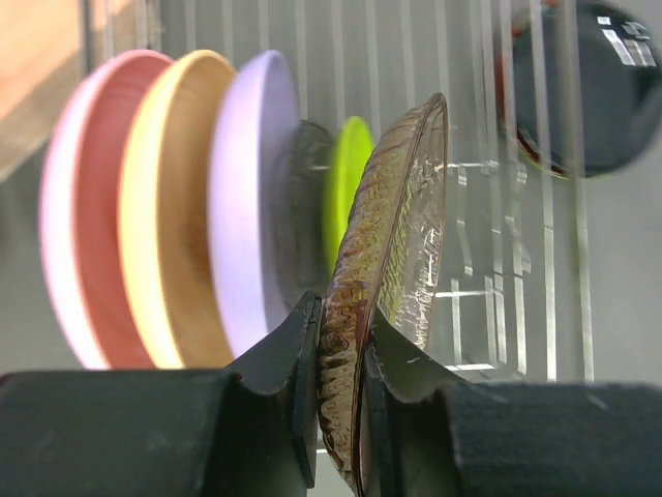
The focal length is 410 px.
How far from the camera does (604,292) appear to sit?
0.38 metres

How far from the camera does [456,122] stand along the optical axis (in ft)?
1.20

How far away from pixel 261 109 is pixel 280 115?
1.84 inches

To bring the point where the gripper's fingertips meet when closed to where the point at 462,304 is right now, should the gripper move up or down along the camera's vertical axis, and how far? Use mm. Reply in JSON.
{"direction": "down", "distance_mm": 31}

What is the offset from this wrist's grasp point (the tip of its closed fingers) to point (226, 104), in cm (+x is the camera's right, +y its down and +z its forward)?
(-4.8, -8.1, 2.1)

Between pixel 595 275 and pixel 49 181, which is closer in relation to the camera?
pixel 49 181

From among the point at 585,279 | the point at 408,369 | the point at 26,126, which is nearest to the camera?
the point at 408,369

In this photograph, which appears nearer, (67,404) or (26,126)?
(67,404)

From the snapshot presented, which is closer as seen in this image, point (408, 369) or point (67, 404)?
point (67, 404)

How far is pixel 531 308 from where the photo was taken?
1.219 feet

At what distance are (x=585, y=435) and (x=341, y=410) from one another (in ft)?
0.25

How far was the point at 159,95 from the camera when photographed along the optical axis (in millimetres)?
162

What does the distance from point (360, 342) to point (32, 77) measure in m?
0.33

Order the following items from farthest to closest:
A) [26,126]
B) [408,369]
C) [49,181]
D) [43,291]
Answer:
[43,291] > [26,126] > [49,181] > [408,369]

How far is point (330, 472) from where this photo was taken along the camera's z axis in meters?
0.36

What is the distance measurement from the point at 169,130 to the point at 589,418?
0.534 feet

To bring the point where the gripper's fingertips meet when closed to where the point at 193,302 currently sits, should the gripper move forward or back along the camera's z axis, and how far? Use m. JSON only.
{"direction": "forward", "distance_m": 0.022}

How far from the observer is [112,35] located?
309 mm

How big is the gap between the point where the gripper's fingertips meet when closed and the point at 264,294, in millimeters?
29

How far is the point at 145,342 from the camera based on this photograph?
166mm

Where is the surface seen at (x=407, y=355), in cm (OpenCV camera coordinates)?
(1.5, 2.3, 8.7)

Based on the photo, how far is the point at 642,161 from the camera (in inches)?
15.02

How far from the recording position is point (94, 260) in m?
0.15

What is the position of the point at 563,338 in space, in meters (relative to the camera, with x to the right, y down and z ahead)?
(0.212, 0.083, 0.374)

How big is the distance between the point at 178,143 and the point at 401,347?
0.12 meters

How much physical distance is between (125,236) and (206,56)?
0.340 feet

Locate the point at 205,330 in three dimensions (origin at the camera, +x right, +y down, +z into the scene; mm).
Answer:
(-58, 36, 179)
